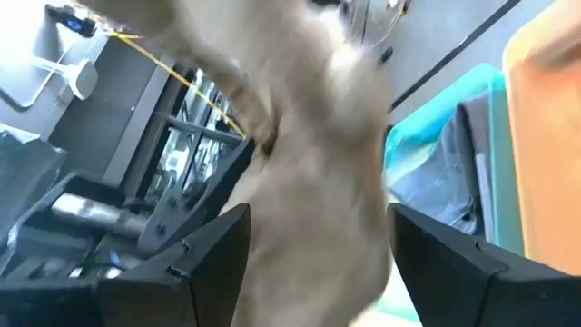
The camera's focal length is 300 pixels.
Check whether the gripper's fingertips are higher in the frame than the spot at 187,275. Yes.
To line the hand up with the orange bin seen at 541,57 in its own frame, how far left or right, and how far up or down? Go 22.5 centimetres right and 5.3 centimetres up.
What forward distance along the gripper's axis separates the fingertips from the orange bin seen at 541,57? The orange bin seen at 541,57: 20.2 centimetres.
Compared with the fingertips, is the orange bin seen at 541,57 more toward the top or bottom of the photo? The orange bin seen at 541,57 is closer to the top edge than the fingertips.
